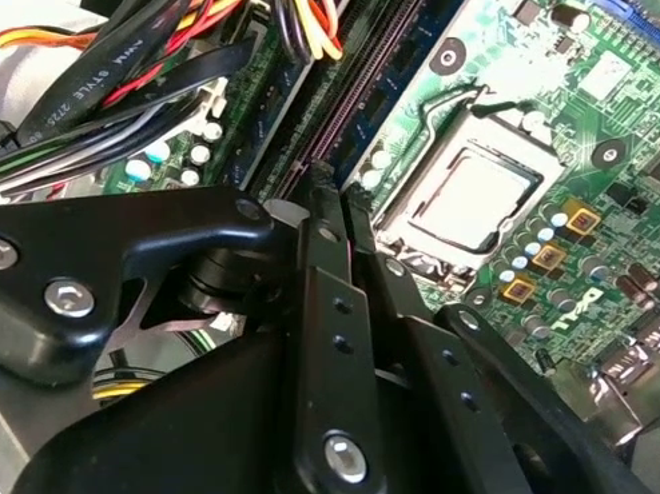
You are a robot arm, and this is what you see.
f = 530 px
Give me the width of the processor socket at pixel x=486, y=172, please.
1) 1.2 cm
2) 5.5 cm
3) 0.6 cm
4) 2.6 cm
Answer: 2) 5.5 cm
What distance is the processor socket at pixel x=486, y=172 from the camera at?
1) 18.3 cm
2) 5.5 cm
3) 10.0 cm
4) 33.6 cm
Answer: 1) 18.3 cm
